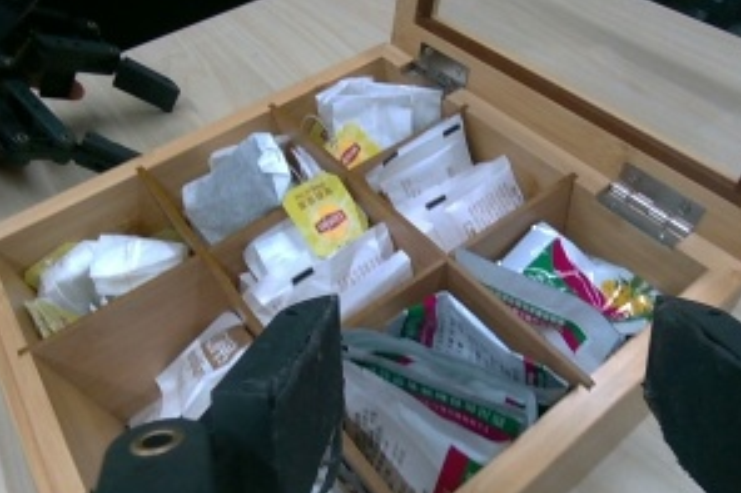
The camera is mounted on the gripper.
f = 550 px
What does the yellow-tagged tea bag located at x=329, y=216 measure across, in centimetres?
2.5
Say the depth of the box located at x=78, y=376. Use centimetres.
21.2
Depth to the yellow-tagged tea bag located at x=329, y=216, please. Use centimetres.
23.3
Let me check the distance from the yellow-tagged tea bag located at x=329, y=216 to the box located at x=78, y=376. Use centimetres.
11.7
